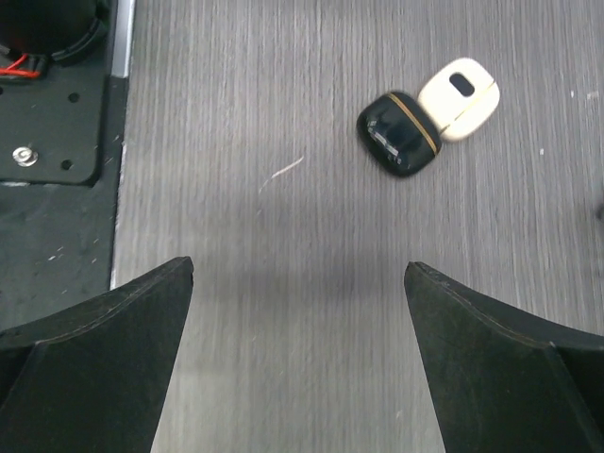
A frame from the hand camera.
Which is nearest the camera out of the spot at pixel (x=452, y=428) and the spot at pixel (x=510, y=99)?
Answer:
The spot at pixel (x=452, y=428)
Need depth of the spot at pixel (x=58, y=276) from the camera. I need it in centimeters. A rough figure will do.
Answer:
21 cm
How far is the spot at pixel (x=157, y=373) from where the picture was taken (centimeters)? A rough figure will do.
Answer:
12 cm
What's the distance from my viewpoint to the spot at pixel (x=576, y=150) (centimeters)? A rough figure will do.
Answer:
27 cm
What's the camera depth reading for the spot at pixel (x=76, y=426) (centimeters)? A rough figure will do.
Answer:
8 cm
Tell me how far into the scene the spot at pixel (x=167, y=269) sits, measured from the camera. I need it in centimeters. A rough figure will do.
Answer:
13 cm
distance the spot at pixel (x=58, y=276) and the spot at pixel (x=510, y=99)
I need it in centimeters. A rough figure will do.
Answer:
32 cm
